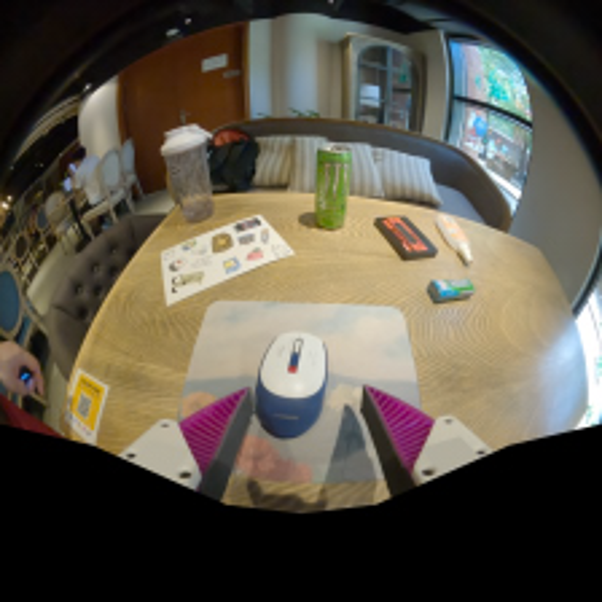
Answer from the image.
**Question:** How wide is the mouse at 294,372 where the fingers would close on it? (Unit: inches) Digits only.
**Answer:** 2.3

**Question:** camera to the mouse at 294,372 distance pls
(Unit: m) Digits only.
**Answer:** 0.203

